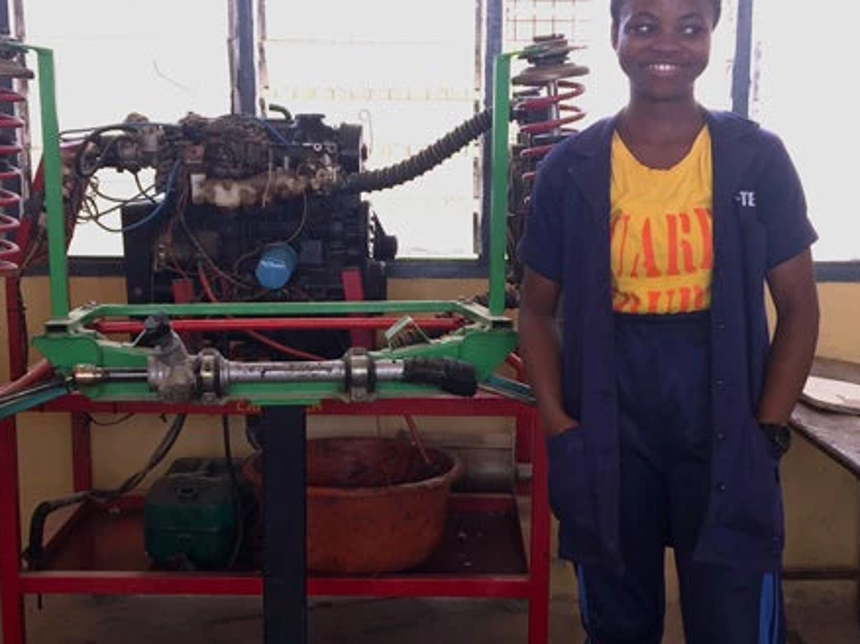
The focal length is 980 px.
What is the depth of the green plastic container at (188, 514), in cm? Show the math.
Edges: (194, 458), (194, 570)
Real size ≈ 29.8 cm
Apparent size = 570 - 458 = 112 px
Depth = focal length · real size / apparent size = 980 · 29.8 / 112 = 260.8 cm
